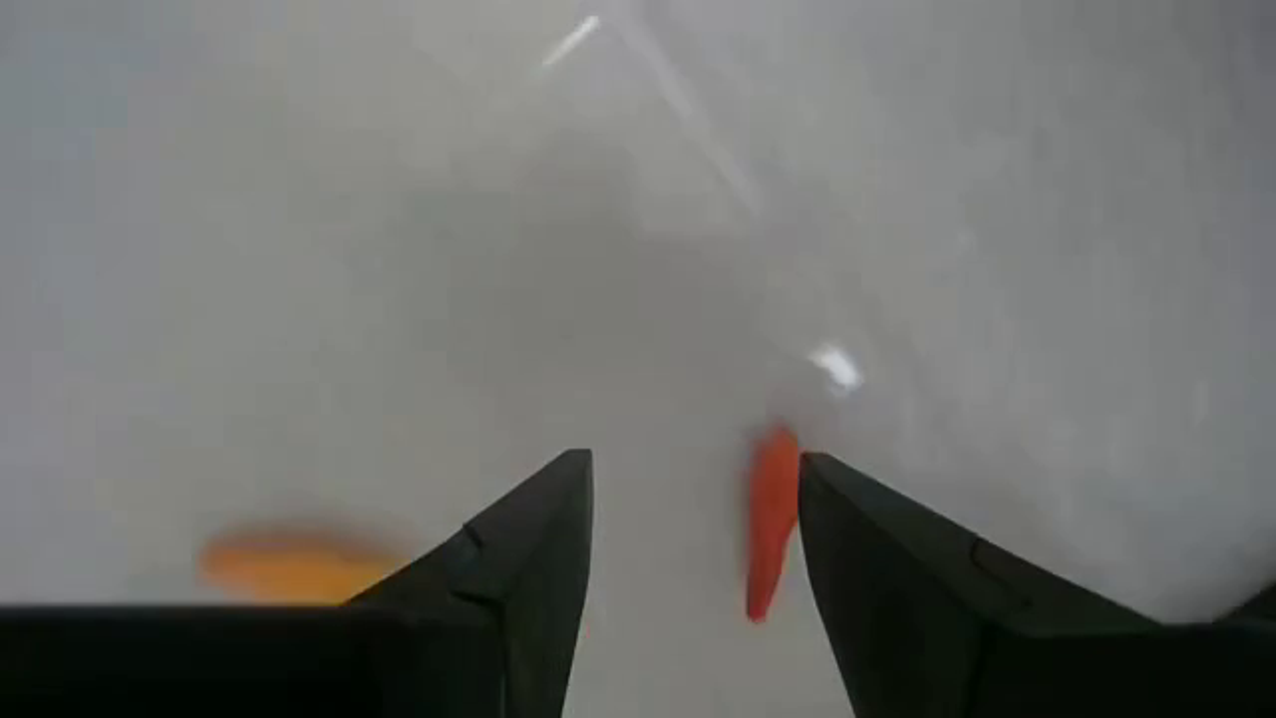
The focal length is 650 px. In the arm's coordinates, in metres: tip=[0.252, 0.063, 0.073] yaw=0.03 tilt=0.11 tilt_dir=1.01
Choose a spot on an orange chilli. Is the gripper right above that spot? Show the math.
Orange chilli: at (280, 565)
Spot straight below the gripper: (661, 348)
Gap right in the image ≈ -0.115 m
Gap up in the image ≈ -0.064 m
Image right, in the arm's axes = (cos(yaw), sin(yaw)) = (cos(0.03), sin(0.03)) = (1.000, 0.030)
Image up, in the arm's axes = (-sin(yaw), cos(yaw)) = (-0.030, 1.000)
Move = gap right * image right + gap up * image up = -0.115 * (1.000, 0.030) + (-0.064) * (-0.030, 1.000) = (-0.113, -0.067) m
New position = tip + move = (0.252, 0.063) + (-0.113, -0.067) = (0.139, -0.004) m
Distance to move = sqrt((-0.113)^2 + (-0.067)^2) = 0.131 m
Lined up (within 0.02 m)? 0.131 >= 0.02, so no
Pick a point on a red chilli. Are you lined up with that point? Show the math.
Red chilli: at (770, 523)
Spot straight below the gripper: (661, 348)
Gap right in the image ≈ 0.036 m
Gap up in the image ≈ -0.059 m
Image right, in the arm's axes = (cos(yaw), sin(yaw)) = (cos(0.03), sin(0.03)) = (1.000, 0.030)
Image up, in the arm's axes = (-sin(yaw), cos(yaw)) = (-0.030, 1.000)
Move = gap right * image right + gap up * image up = 0.036 * (1.000, 0.030) + (-0.059) * (-0.030, 1.000) = (0.038, -0.058) m
New position = tip + move = (0.252, 0.063) + (0.038, -0.058) = (0.290, 0.005) m
Distance to move = sqrt(0.038^2 + (-0.058)^2) = 0.069 m
Lined up (within 0.02 m)? 0.069 >= 0.02, so no
